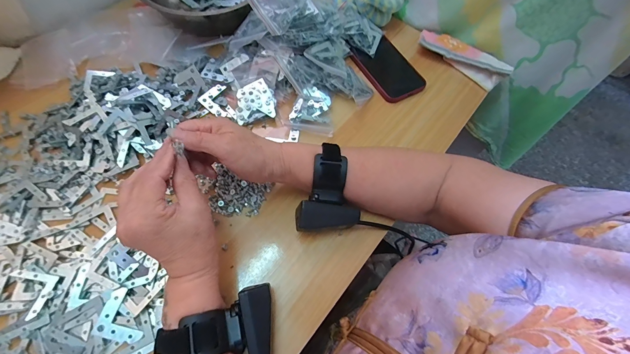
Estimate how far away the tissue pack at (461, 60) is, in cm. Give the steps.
Edges: (420, 35), (502, 79)
Physical size: about 15.6 cm
Size in the image = sqrt((502 - 420)^2 + (79 - 35)^2) = 93 px
Focal length: about 280 px
Distance from the camera = focal length * physical size / size in the image = 280 * 15.6 / 93 = 47.0 cm
